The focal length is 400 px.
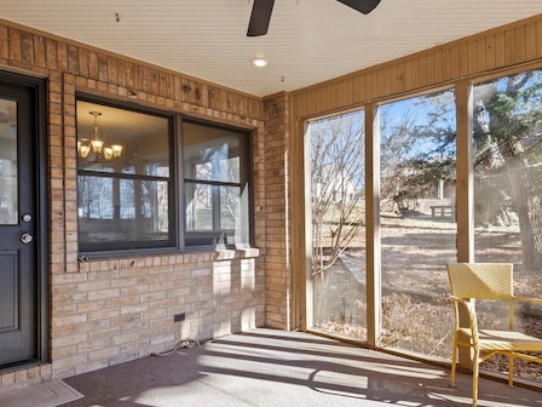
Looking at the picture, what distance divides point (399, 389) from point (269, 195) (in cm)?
250

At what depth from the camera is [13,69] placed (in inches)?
119

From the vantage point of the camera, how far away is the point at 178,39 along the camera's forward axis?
10.6 ft

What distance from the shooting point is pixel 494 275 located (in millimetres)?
2856

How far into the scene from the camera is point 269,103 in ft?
15.3

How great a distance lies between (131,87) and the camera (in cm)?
364

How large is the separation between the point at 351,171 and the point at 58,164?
2.60m

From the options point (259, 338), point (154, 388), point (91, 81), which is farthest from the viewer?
point (259, 338)

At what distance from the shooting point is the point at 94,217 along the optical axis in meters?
3.44

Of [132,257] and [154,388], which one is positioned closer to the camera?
[154,388]

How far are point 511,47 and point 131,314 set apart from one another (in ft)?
12.1

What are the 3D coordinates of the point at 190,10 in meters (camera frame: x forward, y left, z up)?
(2.79, 0.54, 1.29)

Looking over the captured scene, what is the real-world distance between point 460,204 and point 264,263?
2.24m

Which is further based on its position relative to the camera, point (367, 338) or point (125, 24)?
point (367, 338)

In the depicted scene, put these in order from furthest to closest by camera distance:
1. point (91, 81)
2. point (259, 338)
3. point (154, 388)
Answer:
point (259, 338) → point (91, 81) → point (154, 388)

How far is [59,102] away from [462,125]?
317cm

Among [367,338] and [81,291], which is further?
[367,338]

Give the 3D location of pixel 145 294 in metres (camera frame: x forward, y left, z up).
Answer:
(3.59, 1.12, -0.82)

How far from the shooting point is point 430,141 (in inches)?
136

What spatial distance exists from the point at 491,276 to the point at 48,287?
3318mm

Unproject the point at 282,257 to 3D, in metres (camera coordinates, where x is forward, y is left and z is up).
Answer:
(4.42, -0.13, -0.60)

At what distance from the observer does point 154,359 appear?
3468 millimetres

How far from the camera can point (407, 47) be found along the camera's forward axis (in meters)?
3.37
